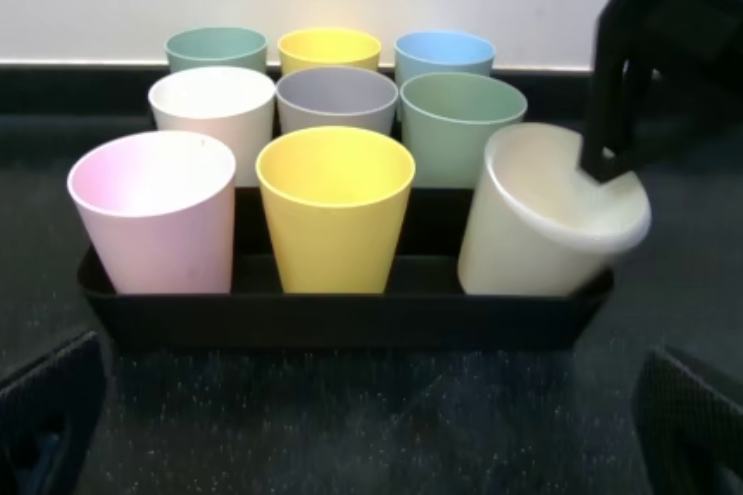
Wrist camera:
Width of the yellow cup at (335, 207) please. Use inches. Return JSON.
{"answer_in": 2.7}
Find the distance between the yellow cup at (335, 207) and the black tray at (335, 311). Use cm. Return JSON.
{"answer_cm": 5.9}
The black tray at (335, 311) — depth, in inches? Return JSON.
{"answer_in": 10.9}
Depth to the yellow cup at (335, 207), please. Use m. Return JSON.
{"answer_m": 0.249}
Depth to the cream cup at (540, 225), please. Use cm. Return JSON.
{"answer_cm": 25.6}
